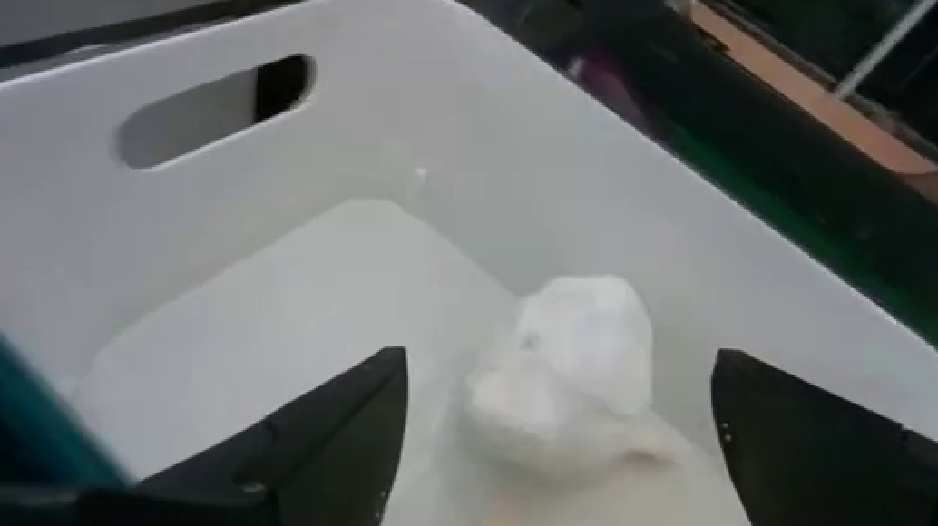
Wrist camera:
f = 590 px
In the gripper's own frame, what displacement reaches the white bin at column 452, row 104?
left: 2.4 cm / up: 4.2 cm / forward: 9.3 cm
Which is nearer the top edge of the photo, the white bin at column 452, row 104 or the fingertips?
the white bin at column 452, row 104
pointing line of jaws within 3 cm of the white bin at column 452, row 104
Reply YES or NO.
NO
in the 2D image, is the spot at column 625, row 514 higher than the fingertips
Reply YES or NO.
NO
